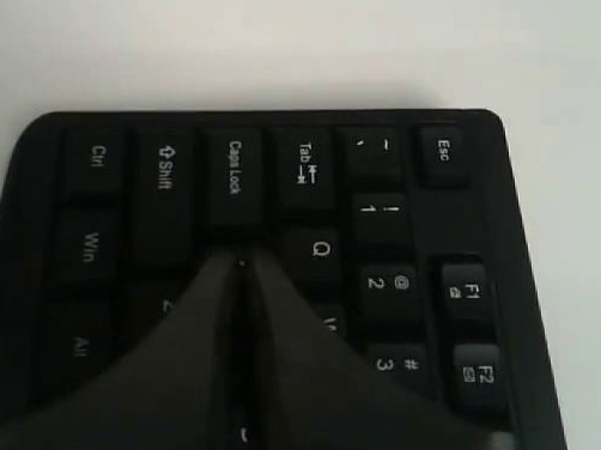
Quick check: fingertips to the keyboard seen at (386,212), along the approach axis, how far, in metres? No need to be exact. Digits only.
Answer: 0.04
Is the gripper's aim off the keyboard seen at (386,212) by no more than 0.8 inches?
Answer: No
